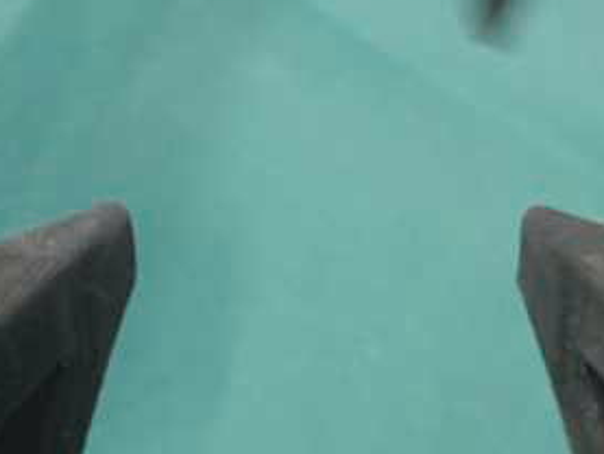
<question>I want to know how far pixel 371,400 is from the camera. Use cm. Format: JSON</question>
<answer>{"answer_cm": 36.7}</answer>
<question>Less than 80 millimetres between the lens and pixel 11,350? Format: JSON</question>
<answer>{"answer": false}</answer>
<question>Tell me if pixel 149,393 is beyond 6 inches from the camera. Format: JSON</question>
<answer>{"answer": true}</answer>
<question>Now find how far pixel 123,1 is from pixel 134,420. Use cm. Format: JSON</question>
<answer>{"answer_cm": 13.0}</answer>
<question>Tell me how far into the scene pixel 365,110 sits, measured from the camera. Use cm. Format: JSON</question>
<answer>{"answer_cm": 42.5}</answer>
